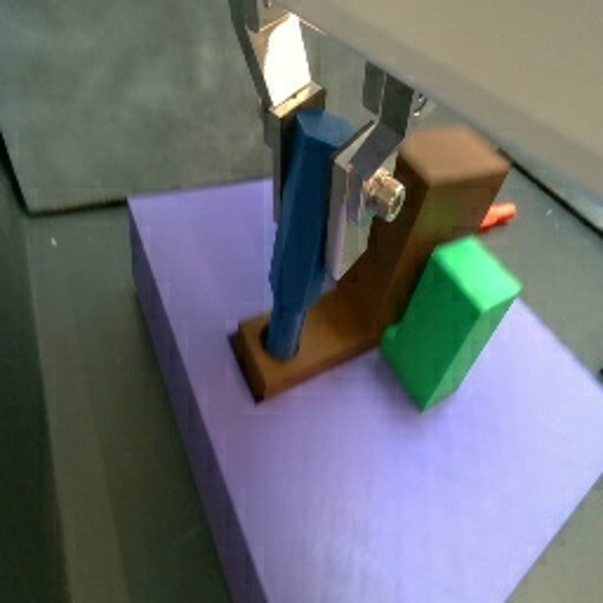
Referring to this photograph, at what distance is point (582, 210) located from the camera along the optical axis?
1.697 ft

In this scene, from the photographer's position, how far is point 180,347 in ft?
0.569

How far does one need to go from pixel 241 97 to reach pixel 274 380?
0.262 m

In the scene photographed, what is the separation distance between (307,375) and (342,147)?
0.281 feet

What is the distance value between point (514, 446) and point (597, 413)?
0.234ft

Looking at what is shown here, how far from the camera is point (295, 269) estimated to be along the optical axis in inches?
5.60

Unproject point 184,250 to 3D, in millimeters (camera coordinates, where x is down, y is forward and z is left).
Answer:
(-23, 211, 63)

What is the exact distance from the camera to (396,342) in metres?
0.190

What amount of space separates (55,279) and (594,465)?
332mm

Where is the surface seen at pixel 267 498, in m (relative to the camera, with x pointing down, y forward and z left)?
(0.057, 0.143, 0.010)

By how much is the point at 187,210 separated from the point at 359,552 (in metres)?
0.175

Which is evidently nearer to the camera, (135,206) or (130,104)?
(135,206)

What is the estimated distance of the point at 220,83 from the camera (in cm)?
34.3

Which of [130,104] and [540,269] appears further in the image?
[540,269]

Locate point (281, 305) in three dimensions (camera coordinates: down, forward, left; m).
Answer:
(0.000, 0.153, 0.005)

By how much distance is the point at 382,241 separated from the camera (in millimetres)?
174

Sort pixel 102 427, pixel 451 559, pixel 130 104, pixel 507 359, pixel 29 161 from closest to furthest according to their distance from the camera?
pixel 451 559
pixel 102 427
pixel 507 359
pixel 29 161
pixel 130 104

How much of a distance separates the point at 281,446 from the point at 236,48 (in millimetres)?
304

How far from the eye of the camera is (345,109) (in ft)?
1.381

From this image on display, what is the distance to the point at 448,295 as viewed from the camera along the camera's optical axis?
163 mm

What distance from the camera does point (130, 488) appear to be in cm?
18.4

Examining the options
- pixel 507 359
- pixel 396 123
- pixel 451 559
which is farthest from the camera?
pixel 507 359

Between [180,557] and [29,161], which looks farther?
[29,161]
